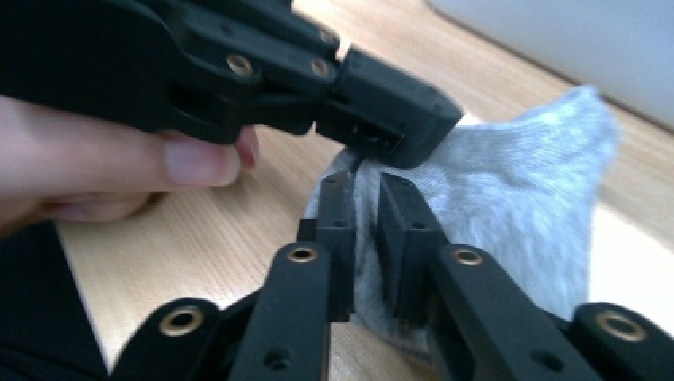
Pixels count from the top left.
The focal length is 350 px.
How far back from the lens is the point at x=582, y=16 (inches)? approx. 5.1 in
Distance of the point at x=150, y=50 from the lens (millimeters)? approx. 71 mm
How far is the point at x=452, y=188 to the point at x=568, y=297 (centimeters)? approx. 3.9 cm
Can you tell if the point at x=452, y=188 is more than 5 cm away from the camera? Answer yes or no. yes
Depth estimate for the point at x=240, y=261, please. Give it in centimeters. approx. 12.9 cm
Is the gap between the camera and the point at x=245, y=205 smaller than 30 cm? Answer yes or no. yes
